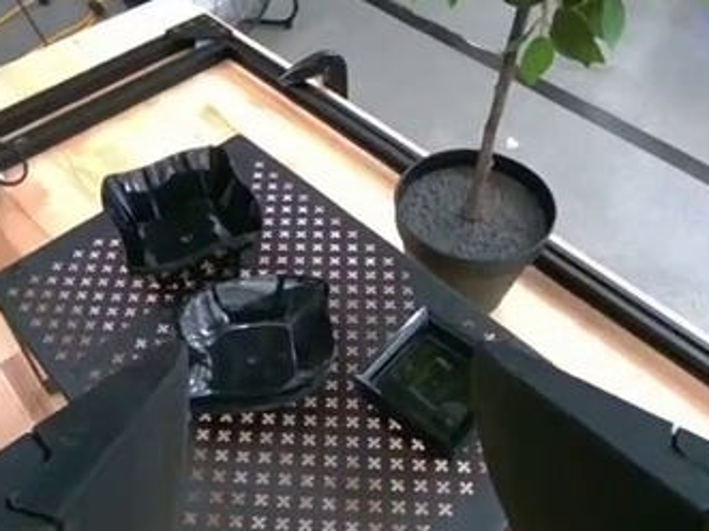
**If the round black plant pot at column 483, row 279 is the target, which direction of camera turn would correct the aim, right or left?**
Right

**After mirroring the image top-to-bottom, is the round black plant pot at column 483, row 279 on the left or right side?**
Right

